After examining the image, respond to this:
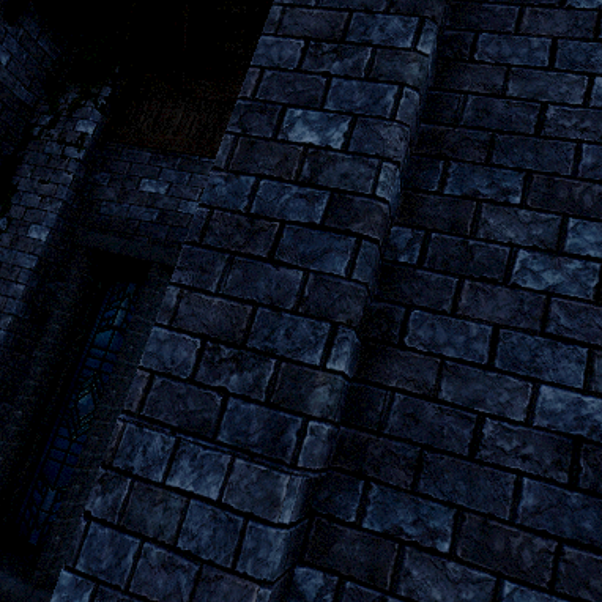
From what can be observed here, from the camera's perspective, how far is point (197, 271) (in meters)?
2.17

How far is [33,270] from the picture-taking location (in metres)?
6.17

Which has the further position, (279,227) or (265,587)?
(279,227)

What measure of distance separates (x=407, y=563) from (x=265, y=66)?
2.25 meters

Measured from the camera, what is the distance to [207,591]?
70.3 inches

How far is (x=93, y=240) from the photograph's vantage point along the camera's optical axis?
6216mm

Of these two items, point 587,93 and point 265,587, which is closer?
point 265,587

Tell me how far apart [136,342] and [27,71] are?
156 inches

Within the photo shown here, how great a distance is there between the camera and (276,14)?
2473 millimetres

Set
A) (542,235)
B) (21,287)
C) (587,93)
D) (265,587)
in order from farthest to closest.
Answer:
(21,287) > (587,93) > (542,235) > (265,587)

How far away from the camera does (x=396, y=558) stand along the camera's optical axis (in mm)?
1945

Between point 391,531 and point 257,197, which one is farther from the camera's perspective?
point 257,197

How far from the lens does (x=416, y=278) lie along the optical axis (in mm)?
2241

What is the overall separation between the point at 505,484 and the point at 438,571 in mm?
415

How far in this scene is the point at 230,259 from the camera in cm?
215

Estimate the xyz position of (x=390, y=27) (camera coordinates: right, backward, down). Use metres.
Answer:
(0.41, -2.31, -1.26)

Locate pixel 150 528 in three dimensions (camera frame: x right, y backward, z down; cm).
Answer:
(-55, -189, 84)

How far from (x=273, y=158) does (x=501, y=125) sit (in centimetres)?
111

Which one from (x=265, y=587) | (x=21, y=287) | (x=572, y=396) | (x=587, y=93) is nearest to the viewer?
(x=265, y=587)

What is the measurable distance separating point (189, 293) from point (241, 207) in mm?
437

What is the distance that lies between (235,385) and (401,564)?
944 mm

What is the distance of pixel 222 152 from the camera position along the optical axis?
7.58 feet

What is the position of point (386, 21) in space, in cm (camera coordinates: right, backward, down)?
(40, -232, -130)
